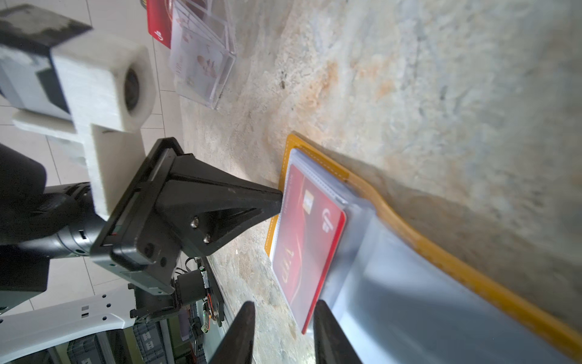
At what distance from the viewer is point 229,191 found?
0.139m

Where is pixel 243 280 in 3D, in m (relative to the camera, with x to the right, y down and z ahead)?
(-0.050, 0.107, 0.279)

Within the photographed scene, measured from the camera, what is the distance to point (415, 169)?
3.08 inches

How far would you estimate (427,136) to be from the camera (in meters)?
0.073

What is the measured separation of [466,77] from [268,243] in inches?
6.64

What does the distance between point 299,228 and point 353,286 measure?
0.041 meters

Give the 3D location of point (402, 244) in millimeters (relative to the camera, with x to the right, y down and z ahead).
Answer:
(49, 18, 81)

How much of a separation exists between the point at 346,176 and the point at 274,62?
10.1cm

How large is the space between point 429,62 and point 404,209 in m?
0.050

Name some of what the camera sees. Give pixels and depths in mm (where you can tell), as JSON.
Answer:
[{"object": "card holder", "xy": [409, 233]}, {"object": "red card", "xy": [302, 240], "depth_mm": 121}]

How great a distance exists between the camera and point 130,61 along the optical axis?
87mm

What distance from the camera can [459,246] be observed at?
0.070 meters

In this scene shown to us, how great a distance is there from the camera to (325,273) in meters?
0.102

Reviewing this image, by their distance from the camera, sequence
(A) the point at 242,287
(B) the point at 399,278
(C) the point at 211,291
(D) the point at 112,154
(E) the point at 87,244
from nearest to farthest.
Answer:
1. (B) the point at 399,278
2. (D) the point at 112,154
3. (E) the point at 87,244
4. (A) the point at 242,287
5. (C) the point at 211,291

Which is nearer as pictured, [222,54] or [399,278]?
[399,278]

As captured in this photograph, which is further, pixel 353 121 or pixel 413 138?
pixel 353 121

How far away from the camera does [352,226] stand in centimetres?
9.2

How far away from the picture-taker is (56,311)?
316 millimetres
